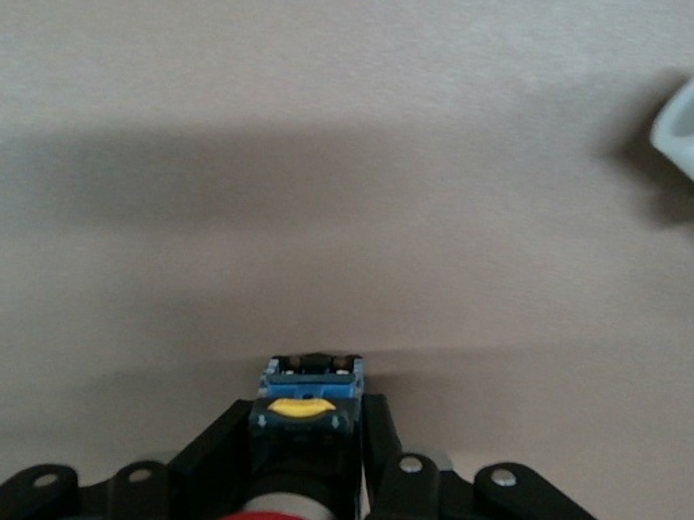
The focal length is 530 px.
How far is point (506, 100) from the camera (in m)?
0.160
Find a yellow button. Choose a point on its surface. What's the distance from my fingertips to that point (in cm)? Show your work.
Where the fingertips would meet: pixel (308, 424), depth ~ 16.4 cm
Yellow button: pixel (297, 409), depth ~ 13.6 cm
Forward = object depth - fingertip depth = 13.6 - 16.4 = -2.8 cm
Right of the fingertips ~ -0.1 cm
Down from the fingertips ~ -1.5 cm
Distance = sqrt(forward**2 + right**2 + down**2) = sqrt((-2.8)**2 + (-0.1)**2 + (-1.5)**2) = 3.2 cm
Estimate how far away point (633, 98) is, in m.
0.161
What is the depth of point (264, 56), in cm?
15.7
